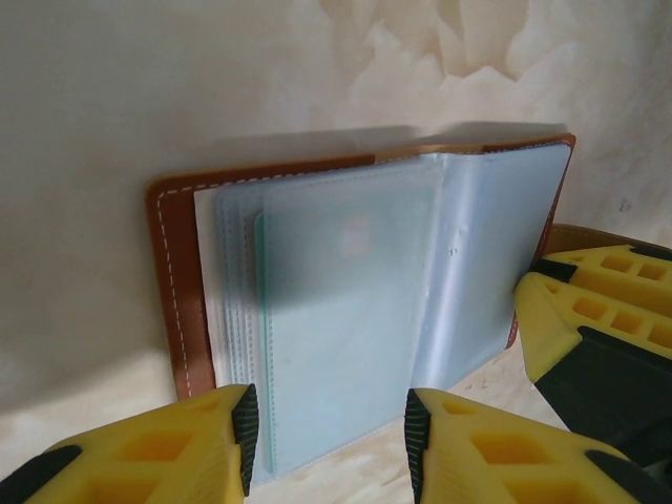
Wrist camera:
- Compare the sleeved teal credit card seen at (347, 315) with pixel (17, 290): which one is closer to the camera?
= pixel (17, 290)
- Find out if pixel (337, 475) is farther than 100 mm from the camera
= Yes.
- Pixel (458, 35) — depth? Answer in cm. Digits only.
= 11.5
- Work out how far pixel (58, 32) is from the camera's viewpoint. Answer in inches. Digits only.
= 2.7
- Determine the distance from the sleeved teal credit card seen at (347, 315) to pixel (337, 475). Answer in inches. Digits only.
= 3.5
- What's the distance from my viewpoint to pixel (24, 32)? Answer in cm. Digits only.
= 6.6
